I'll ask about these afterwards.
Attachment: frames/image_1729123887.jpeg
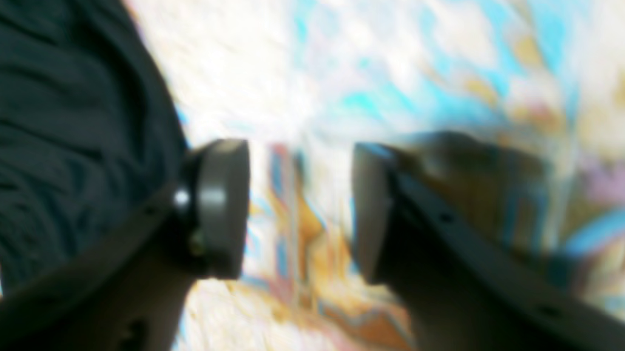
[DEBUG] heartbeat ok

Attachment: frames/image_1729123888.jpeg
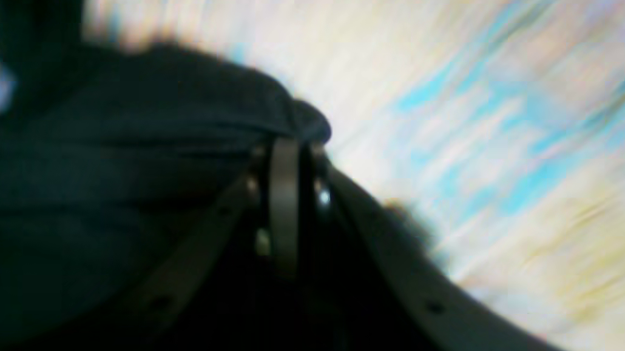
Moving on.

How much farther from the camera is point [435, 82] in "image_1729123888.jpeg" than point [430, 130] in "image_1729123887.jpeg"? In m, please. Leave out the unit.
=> 0.118
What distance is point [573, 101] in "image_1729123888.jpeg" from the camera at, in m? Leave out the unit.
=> 0.219
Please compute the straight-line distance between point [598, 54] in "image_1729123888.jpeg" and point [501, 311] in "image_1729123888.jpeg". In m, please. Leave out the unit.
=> 0.197
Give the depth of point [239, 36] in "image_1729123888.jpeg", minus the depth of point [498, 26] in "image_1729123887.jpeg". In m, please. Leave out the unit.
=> 0.150
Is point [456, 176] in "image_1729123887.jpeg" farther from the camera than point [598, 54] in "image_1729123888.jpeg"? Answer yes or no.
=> No.
